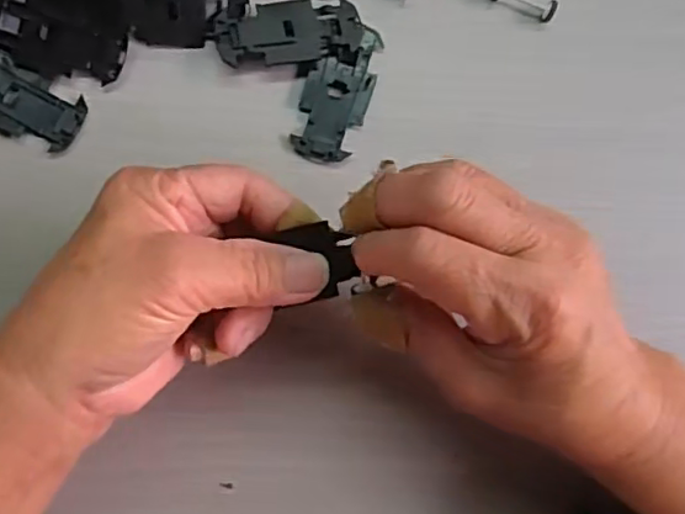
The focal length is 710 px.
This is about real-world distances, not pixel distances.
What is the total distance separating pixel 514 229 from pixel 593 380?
0.056 metres

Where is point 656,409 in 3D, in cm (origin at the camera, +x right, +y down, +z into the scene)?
(10.8, 5.3, 25.4)

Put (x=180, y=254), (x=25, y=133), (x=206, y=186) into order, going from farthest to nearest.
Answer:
(x=25, y=133) > (x=206, y=186) > (x=180, y=254)

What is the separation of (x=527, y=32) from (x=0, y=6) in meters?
0.238

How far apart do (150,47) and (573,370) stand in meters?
0.220

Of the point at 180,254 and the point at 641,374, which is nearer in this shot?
the point at 180,254

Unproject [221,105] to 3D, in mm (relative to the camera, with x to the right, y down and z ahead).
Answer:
(-55, -69, 318)

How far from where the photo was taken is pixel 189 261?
227 millimetres

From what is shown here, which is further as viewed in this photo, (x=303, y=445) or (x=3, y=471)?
(x=303, y=445)

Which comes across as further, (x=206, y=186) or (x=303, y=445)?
(x=303, y=445)

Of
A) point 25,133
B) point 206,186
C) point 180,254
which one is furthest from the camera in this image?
point 25,133

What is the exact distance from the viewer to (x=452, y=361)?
0.812 feet

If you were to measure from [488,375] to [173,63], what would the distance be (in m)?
0.192

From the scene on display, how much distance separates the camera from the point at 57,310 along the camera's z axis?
221 millimetres

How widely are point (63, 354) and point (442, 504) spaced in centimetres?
17.9

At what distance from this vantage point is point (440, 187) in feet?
0.730

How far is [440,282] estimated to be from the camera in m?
0.221

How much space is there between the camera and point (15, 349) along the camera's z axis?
0.220 meters

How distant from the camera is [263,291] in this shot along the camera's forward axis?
9.64 inches

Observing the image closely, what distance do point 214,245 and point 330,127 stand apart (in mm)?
103

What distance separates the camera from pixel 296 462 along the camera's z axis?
310 millimetres

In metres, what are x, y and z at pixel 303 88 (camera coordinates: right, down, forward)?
(-0.018, -0.077, 0.321)

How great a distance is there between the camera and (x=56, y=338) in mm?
219
